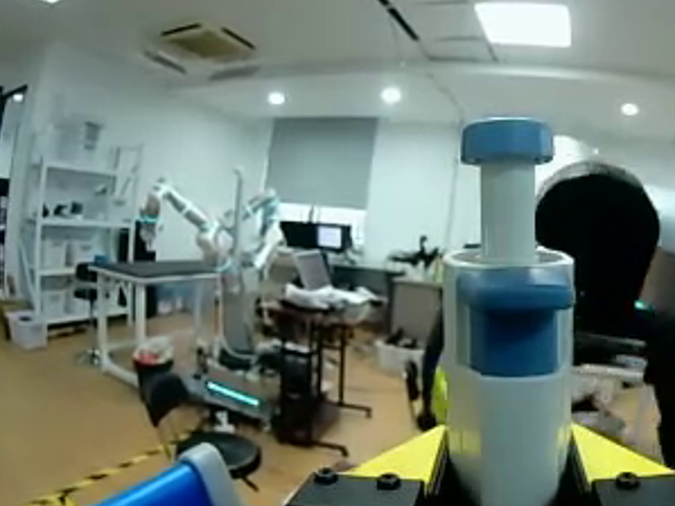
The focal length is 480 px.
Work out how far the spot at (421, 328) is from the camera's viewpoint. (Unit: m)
4.01 meters.
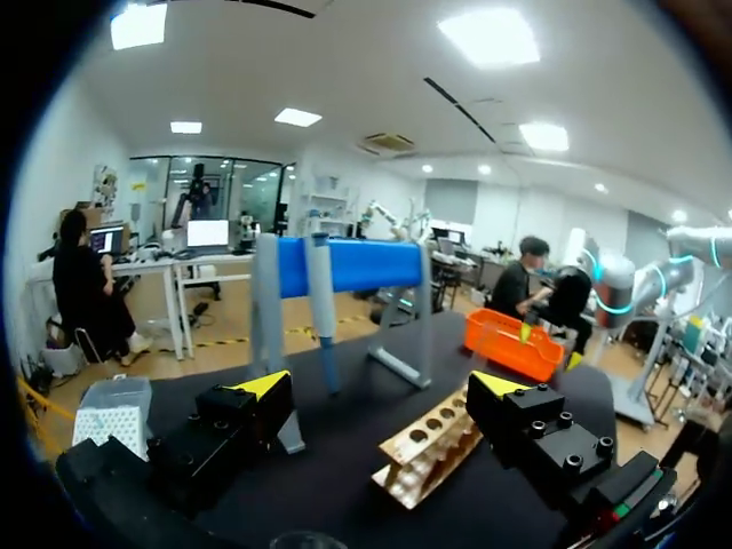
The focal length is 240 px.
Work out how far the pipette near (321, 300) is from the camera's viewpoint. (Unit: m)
0.26 meters.
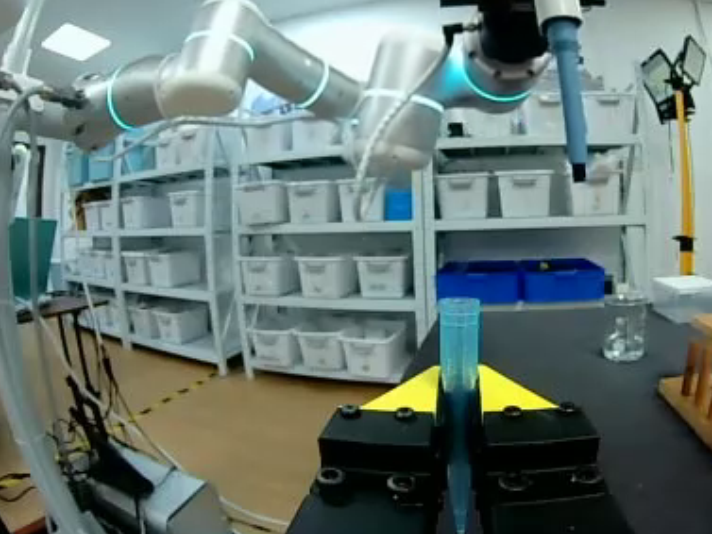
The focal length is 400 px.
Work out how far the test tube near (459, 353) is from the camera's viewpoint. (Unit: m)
0.11 meters.
